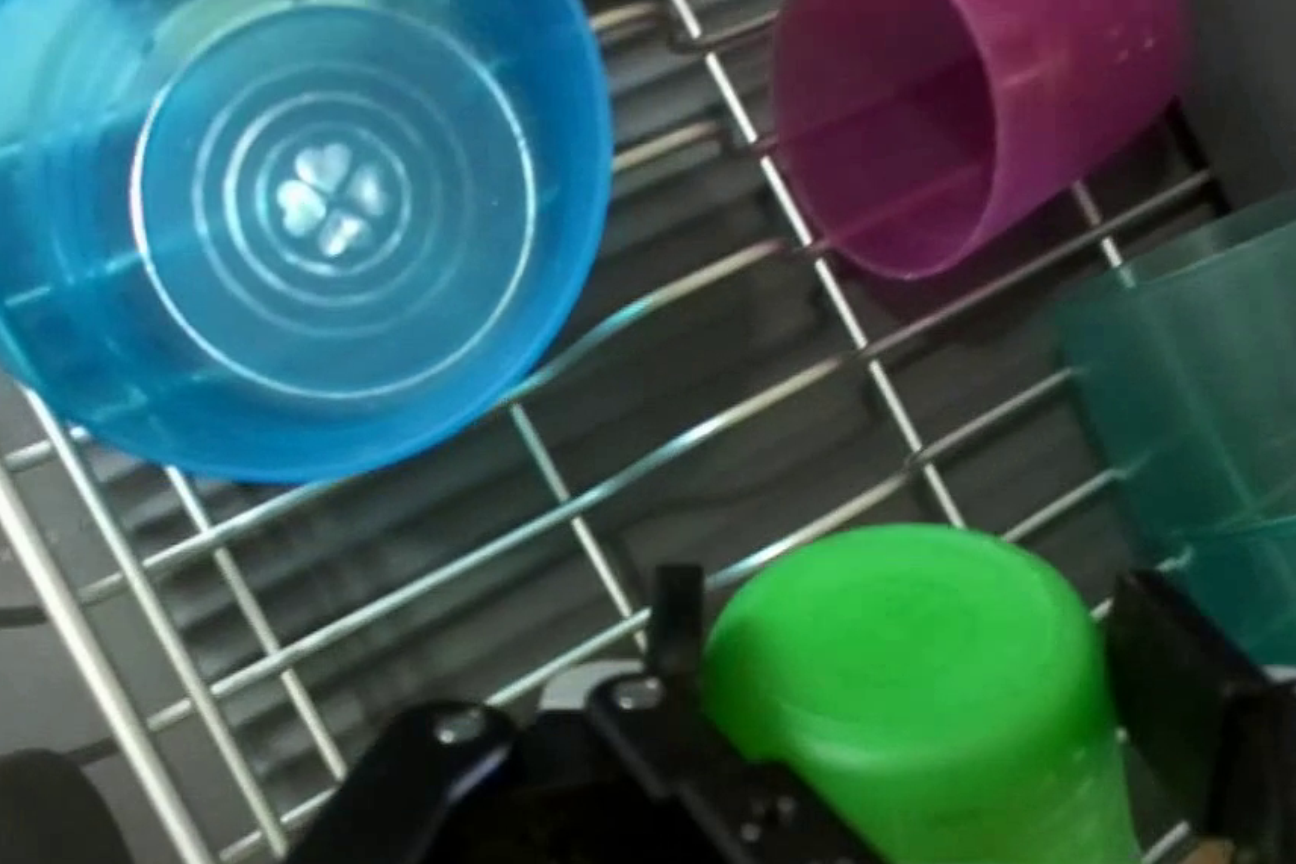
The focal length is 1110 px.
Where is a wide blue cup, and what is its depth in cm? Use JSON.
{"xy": [264, 161], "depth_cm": 24.5}
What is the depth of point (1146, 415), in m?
0.261
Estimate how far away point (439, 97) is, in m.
0.245
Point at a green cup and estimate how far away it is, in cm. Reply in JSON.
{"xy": [1267, 342], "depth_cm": 24.1}
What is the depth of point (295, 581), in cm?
26.4
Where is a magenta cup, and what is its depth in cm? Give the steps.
Pixel: (924, 77)
Opposite edges: (775, 120), (1152, 120)
Size in pixels = 1152 − 775 = 377 px
Physical size ≈ 9.5 cm
Distance = focal length × physical size / size in pixels = 1110 × 9.5 / 377 = 28.0 cm
